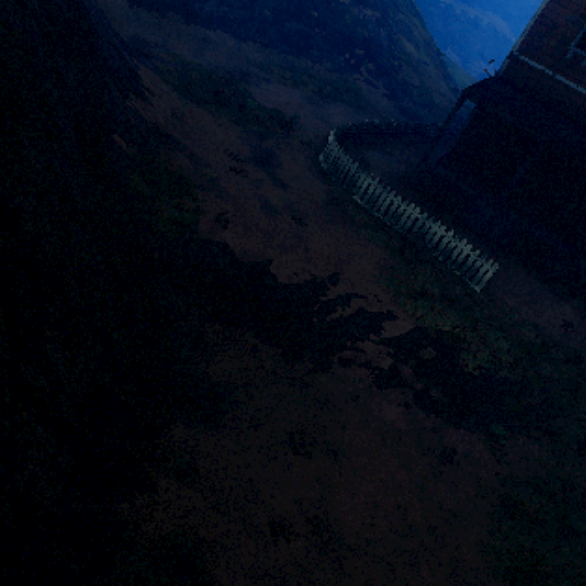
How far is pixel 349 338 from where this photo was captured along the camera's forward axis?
1569 centimetres

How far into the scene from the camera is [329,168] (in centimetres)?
2296

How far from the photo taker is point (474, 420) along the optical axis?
16307 millimetres

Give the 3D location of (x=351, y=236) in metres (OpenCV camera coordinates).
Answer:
(1.64, -1.52, 18.66)

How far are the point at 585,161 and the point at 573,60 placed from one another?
3.85 m

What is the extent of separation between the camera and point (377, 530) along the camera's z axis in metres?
11.8

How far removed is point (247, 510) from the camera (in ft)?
35.4

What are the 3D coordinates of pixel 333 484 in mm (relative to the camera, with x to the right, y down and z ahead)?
(836, 4105, 12406)

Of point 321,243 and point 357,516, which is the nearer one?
point 357,516

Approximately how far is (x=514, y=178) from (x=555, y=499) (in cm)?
1124

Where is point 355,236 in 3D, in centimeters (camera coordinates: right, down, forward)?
(176, -153, 1879)

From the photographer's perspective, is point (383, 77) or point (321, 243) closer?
point (321, 243)

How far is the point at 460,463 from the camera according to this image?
15052 mm

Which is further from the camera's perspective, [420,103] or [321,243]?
[420,103]

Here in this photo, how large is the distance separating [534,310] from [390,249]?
513 centimetres

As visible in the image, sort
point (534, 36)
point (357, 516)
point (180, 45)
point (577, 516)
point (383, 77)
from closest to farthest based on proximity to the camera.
point (357, 516) → point (577, 516) → point (534, 36) → point (180, 45) → point (383, 77)

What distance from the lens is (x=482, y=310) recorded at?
730 inches

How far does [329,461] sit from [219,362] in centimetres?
345

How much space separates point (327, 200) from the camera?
20228 mm

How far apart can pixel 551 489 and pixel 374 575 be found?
23.2 ft

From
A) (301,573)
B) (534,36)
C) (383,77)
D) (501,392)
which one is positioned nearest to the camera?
(301,573)

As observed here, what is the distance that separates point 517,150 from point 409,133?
28.2 feet

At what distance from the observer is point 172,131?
1834 centimetres
